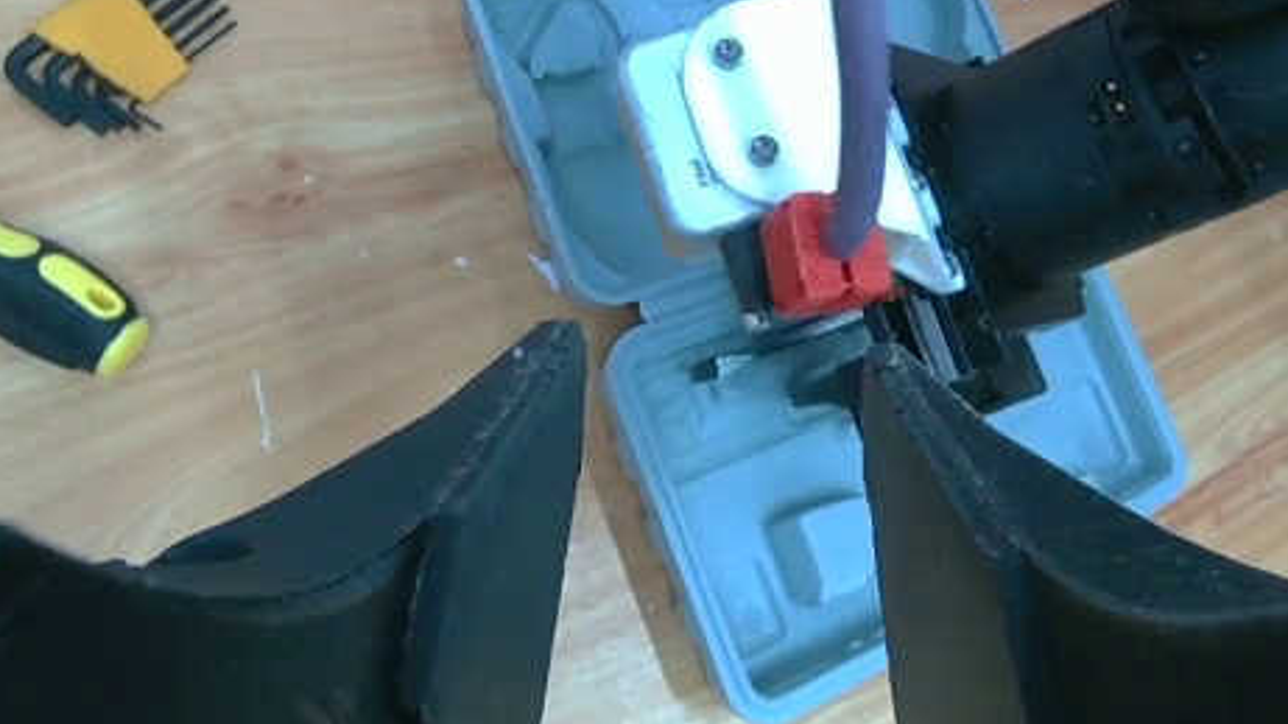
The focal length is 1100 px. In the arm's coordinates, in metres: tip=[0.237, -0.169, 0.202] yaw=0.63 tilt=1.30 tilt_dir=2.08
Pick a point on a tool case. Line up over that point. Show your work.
Tool case: at (747, 476)
Where the gripper would land: (461, 519)
Offset right in the picture ~ 0.086 m
Offset up in the picture ~ 0.019 m
Picture right, in the arm's axes = (cos(yaw), sin(yaw)) = (cos(0.63), sin(0.63)) = (0.808, 0.589)
Picture up, in the arm's axes = (-sin(yaw), cos(yaw)) = (-0.589, 0.808)
Move = offset right * picture right + offset up * picture up = 0.086 * (0.808, 0.589) + 0.019 * (-0.589, 0.808) = (0.058, 0.066) m
New position = tip + move = (0.237, -0.169) + (0.058, 0.066) = (0.295, -0.103) m
Distance to move = sqrt(0.058**2 + 0.066**2) = 0.088 m
Lined up before the move (within 0.02 m)? 0.088 >= 0.02, so no
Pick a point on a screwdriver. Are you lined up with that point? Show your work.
Screwdriver: at (15, 280)
Where the gripper would land: (461, 519)
Offset right in the picture ~ -0.119 m
Offset up in the picture ~ 0.044 m
Picture right, in the arm's axes = (cos(yaw), sin(yaw)) = (cos(0.63), sin(0.63)) = (0.808, 0.589)
Picture up, in the arm's axes = (-sin(yaw), cos(yaw)) = (-0.589, 0.808)
Move = offset right * picture right + offset up * picture up = -0.119 * (0.808, 0.589) + 0.044 * (-0.589, 0.808) = (-0.122, -0.035) m
New position = tip + move = (0.237, -0.169) + (-0.122, -0.035) = (0.115, -0.204) m
Distance to move = sqrt((-0.122)**2 + (-0.035)**2) = 0.127 m
Lined up (within 0.02 m)? 0.127 >= 0.02, so no
